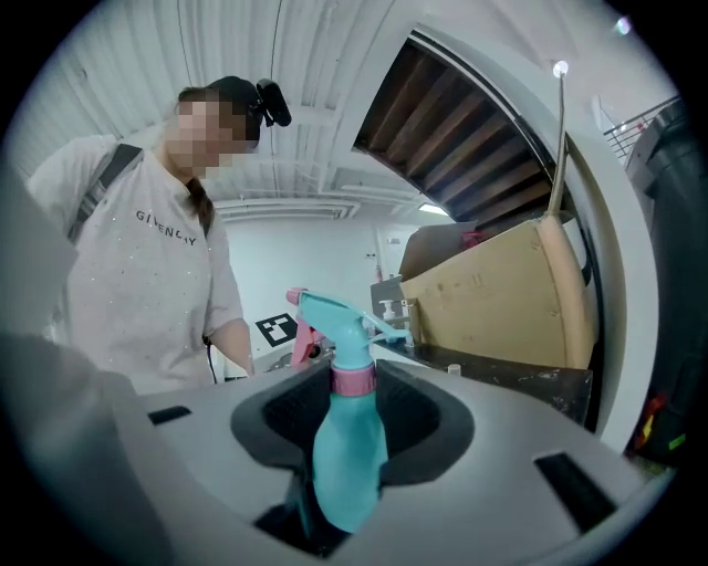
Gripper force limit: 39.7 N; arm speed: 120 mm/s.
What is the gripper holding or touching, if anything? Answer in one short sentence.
The gripper has a teal spray bottle between its dark jaws.
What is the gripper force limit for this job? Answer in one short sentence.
The gripper force limit is 39.7 N.
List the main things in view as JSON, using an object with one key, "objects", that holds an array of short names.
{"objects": ["spray bottle", "gripper", "person in a cap", "cardboard box", "black and white marker", "pump bottle"]}
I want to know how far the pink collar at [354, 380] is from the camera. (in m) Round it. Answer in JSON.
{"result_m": 0.1}
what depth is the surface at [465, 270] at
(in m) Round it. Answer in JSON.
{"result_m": 0.3}
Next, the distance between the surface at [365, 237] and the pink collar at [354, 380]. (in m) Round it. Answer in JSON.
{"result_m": 3.0}
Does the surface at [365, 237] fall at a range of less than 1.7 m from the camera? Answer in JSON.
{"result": false}
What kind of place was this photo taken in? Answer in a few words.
An indoor room with white walls
